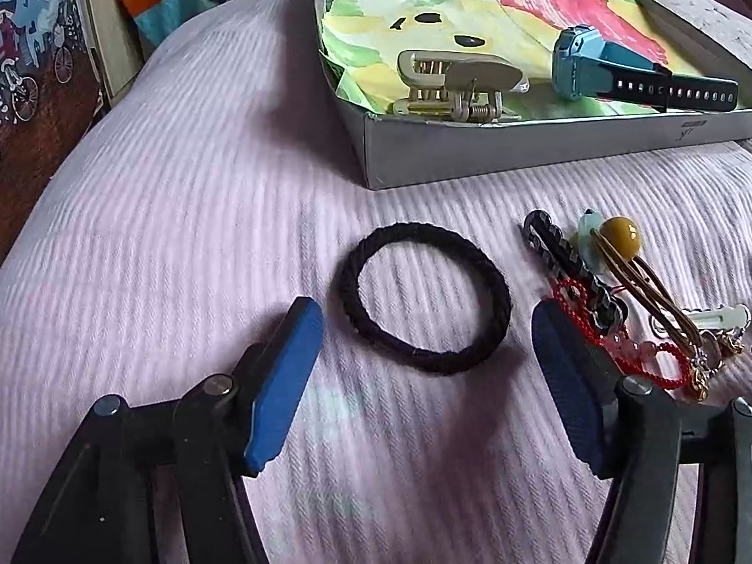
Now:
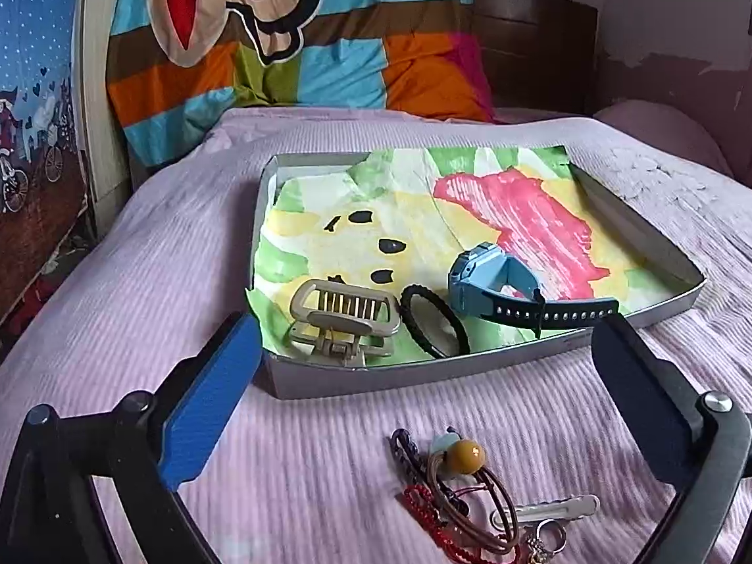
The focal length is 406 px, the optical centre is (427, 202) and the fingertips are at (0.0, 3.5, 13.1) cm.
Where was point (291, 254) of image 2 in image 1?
[359, 47]
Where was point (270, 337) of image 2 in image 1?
[365, 99]
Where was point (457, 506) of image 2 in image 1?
[615, 305]
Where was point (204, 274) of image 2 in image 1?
[260, 64]
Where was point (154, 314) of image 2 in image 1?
[201, 106]
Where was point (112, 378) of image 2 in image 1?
[149, 177]
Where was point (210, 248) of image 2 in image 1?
[263, 44]
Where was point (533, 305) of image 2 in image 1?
[658, 76]
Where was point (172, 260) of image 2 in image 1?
[218, 61]
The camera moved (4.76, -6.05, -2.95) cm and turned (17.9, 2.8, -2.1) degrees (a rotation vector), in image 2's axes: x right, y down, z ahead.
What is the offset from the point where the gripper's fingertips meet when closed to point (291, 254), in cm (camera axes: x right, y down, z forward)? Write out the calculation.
Match in image 1: (359, 47)
Lens distortion: too large to triangulate
Depth: about 29.3 cm
Right of the camera: about -10.2 cm
Down from the camera: about 3.9 cm
From the fingertips = (right, down, depth) - fingertips = (-10.2, 3.9, 29.3) - (0.0, 3.5, 13.1) = (-10.2, 0.4, 16.2) cm
Would the fingertips close on that exact spot? no
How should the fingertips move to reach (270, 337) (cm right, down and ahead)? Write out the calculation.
Match in image 1: (365, 99)
Lens distortion: too large to triangulate
Depth: about 19.9 cm
Right of the camera: about -8.5 cm
Down from the camera: about 7.2 cm
From the fingertips = (right, down, depth) - fingertips = (-8.5, 7.2, 19.9) - (0.0, 3.5, 13.1) = (-8.5, 3.7, 6.8) cm
Would the fingertips close on that exact spot? no
